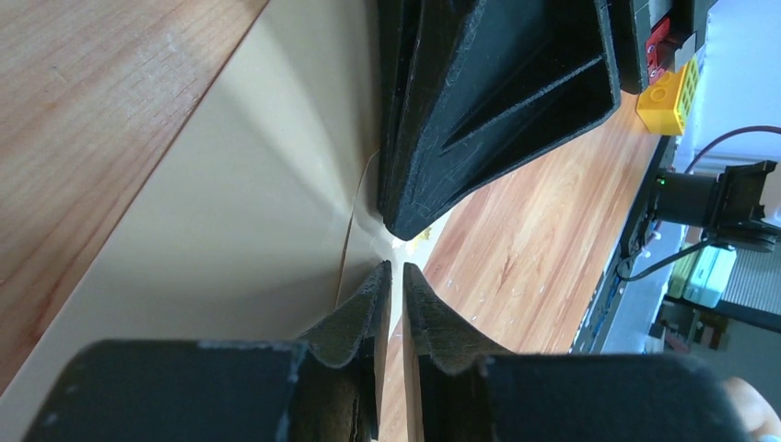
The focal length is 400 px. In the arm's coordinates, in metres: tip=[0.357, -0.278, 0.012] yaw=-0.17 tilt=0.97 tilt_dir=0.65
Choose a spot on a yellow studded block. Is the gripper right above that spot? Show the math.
Yellow studded block: at (665, 98)
Going straight down, the gripper lands at: (382, 267)
Gap right in the image ≈ 0.350 m
Gap up in the image ≈ 0.083 m
Image right, in the arm's axes = (cos(yaw), sin(yaw)) = (cos(-0.17), sin(-0.17)) = (0.986, -0.169)
Image up, in the arm's axes = (-sin(yaw), cos(yaw)) = (0.169, 0.986)
Move = gap right × image right + gap up × image up = 0.350 × (0.986, -0.169) + 0.083 × (0.169, 0.986) = (0.359, 0.023) m
New position = tip + move = (0.357, -0.278) + (0.359, 0.023) = (0.716, -0.255) m
Length of the move = √(0.359² + 0.023²) = 0.360 m
Lined up (within 0.02 m)? 0.360 ≥ 0.02, so no
